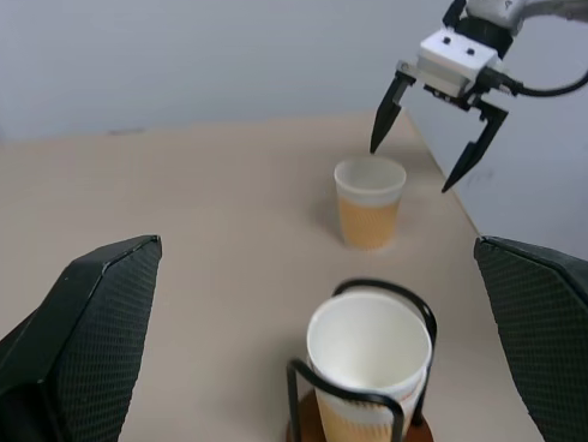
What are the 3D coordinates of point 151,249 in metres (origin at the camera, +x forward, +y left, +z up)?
(0.097, 0.030, -0.006)

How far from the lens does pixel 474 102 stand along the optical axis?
40.1 centimetres

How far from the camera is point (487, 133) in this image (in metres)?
0.40

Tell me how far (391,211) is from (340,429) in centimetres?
23.7

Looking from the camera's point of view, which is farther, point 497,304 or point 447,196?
point 447,196

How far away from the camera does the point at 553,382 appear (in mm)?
78

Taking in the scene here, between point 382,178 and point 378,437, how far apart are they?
27.7 cm

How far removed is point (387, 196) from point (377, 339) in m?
0.18

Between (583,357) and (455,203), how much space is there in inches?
19.84

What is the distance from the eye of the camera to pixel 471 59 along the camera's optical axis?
37.5 cm

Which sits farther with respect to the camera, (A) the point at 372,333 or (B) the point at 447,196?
(B) the point at 447,196

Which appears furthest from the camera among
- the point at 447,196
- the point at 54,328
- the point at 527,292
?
the point at 447,196

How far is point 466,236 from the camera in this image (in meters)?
0.51

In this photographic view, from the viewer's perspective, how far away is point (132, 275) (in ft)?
0.28

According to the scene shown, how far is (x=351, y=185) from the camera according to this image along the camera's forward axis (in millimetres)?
497

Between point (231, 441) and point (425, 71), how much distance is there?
326 millimetres

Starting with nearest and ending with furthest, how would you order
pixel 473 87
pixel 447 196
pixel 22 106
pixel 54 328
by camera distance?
pixel 54 328
pixel 473 87
pixel 447 196
pixel 22 106

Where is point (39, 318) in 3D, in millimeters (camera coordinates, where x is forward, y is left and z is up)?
(64, 35, -14)

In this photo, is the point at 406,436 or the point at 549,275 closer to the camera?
the point at 549,275

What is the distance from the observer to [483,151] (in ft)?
1.32

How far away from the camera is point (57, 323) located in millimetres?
63

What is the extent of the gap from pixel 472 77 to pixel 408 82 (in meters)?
0.06

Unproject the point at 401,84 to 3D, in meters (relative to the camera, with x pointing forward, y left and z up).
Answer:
(0.423, -0.095, 0.121)
